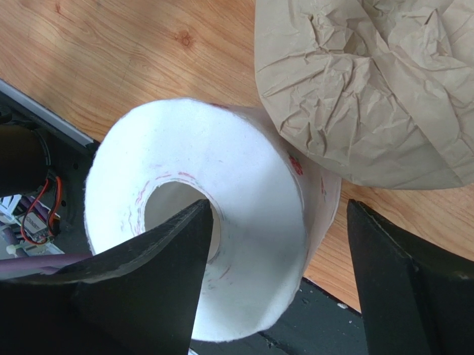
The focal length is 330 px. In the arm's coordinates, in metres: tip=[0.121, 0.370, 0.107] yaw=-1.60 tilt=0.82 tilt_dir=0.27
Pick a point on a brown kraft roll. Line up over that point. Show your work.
Brown kraft roll: at (408, 89)
Spot straight below the gripper: (277, 209)
Gap right in the image ≈ 0.053 m
Gap up in the image ≈ 0.047 m
Image right, in the arm's axes = (cos(yaw), sin(yaw)) = (cos(-1.60), sin(-1.60)) = (-0.029, -1.000)
Image up, in the arm's axes = (-sin(yaw), cos(yaw)) = (1.000, -0.029)
Move = gap right * image right + gap up * image up = 0.053 * (-0.029, -1.000) + 0.047 * (1.000, -0.029) = (0.045, -0.054) m
Goal = tip + move = (0.121, 0.370) + (0.045, -0.054) = (0.166, 0.316) m
Distance to move = sqrt(0.045^2 + (-0.054)^2) = 0.070 m
Lined up before moving (within 0.02 m)? 0.070 >= 0.02, so no
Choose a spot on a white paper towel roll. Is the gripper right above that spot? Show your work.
White paper towel roll: at (263, 188)
Spot straight below the gripper: (277, 209)
Gap right in the image ≈ 0.003 m
Gap up in the image ≈ 0.013 m
Image right, in the arm's axes = (cos(yaw), sin(yaw)) = (cos(-1.60), sin(-1.60)) = (-0.029, -1.000)
Image up, in the arm's axes = (-sin(yaw), cos(yaw)) = (1.000, -0.029)
Move = gap right * image right + gap up * image up = 0.003 * (-0.029, -1.000) + 0.013 * (1.000, -0.029) = (0.013, -0.003) m
Goal = tip + move = (0.121, 0.370) + (0.013, -0.003) = (0.134, 0.367) m
Distance to move = sqrt(0.013^2 + (-0.003)^2) = 0.013 m
Lined up (within 0.02 m)? 0.013 < 0.02, so yes
